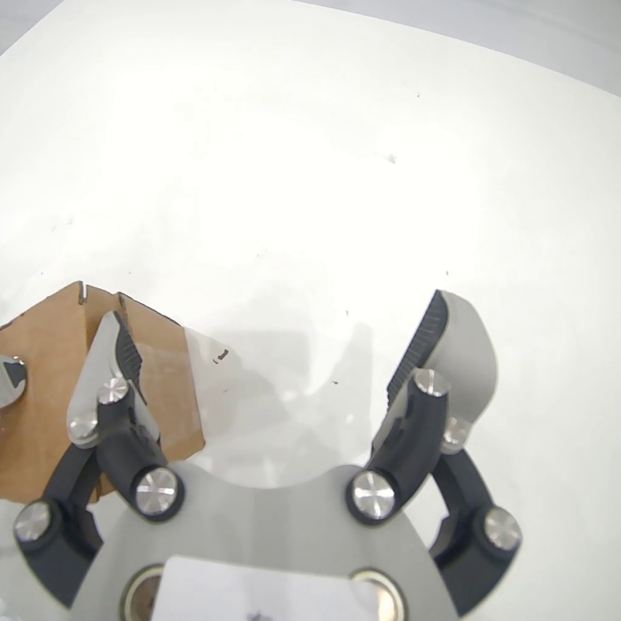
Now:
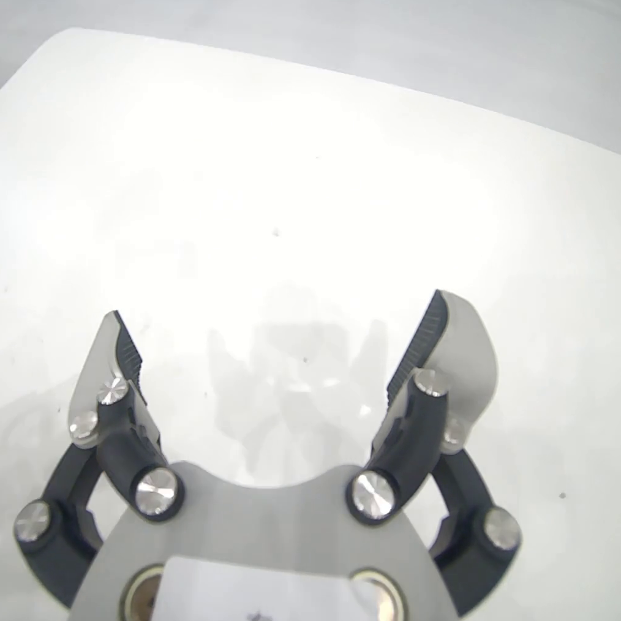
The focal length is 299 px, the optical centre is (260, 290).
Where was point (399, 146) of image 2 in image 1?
[499, 92]
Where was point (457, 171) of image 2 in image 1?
[553, 117]
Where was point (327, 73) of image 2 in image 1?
[416, 28]
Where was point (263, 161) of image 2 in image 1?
[370, 98]
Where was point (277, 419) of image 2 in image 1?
hidden
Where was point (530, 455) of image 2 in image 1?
out of view
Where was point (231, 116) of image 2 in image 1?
[325, 57]
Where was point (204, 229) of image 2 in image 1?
[317, 158]
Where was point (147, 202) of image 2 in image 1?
[244, 132]
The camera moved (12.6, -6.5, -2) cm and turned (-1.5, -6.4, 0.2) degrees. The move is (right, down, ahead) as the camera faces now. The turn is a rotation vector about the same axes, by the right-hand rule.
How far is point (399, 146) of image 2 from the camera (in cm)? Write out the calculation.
Same point in image 1: (499, 92)
Lens distortion: too large to triangulate
Depth by eye ≈ 25.0 cm
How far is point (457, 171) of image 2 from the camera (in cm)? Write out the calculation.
Same point in image 1: (553, 117)
Lens distortion: too large to triangulate
Depth by eye ≈ 23.3 cm
